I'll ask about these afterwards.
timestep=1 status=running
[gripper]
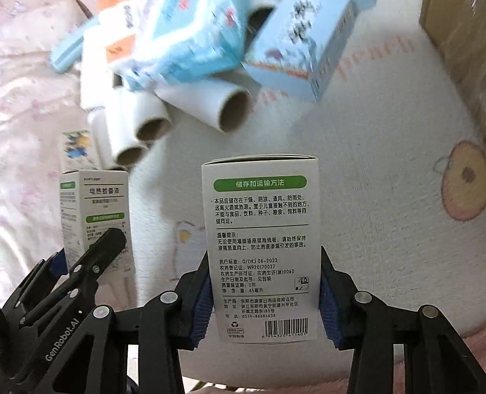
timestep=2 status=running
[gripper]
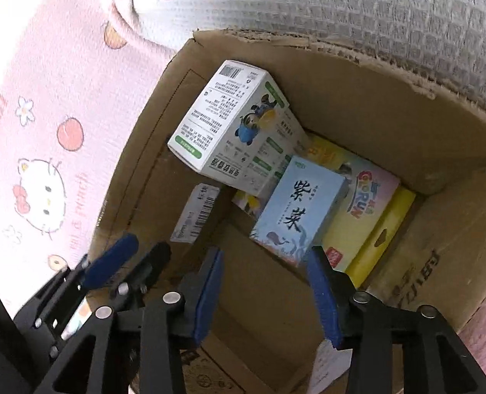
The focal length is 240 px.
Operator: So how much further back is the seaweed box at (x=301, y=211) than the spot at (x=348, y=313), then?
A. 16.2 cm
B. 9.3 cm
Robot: A
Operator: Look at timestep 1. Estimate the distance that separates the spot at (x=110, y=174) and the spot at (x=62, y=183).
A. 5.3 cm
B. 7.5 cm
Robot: A
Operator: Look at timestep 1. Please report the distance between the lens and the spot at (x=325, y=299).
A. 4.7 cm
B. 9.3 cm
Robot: B
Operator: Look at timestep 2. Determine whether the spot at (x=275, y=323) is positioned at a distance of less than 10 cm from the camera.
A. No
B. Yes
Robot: A
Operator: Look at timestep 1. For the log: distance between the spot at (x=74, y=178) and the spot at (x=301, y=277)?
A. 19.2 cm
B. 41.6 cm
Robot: A
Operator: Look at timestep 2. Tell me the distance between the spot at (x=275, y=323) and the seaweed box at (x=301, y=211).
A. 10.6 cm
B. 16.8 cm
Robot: B
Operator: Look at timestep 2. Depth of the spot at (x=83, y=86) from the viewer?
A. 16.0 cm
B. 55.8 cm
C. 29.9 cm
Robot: C
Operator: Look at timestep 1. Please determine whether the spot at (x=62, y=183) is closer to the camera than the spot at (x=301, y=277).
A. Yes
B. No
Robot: B
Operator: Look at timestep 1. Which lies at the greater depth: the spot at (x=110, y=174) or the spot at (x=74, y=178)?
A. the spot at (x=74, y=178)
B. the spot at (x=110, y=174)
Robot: B
